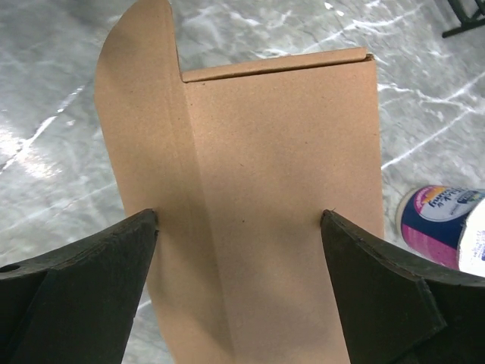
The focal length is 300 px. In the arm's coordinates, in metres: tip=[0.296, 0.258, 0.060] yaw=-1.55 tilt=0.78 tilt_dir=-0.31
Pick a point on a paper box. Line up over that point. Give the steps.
Paper box: at (239, 152)
Where the gripper would land: (237, 217)
Error right in the image ~ 0.000 m
Error up in the image ~ 0.033 m
Image right, in the arm's axes = (cos(yaw), sin(yaw)) = (cos(-1.55), sin(-1.55)) = (0.021, -1.000)
Image up, in the arm's axes = (-sin(yaw), cos(yaw)) = (1.000, 0.021)
Move = error right * image right + error up * image up = 0.000 * (0.021, -1.000) + 0.033 * (1.000, 0.021) = (0.033, 0.001) m
Goal = tip + move = (0.296, 0.258) + (0.033, 0.001) = (0.329, 0.259) m
Distance to move = sqrt(0.033**2 + 0.001**2) = 0.033 m
Lined up already (within 0.02 m)? 0.033 >= 0.02, so no
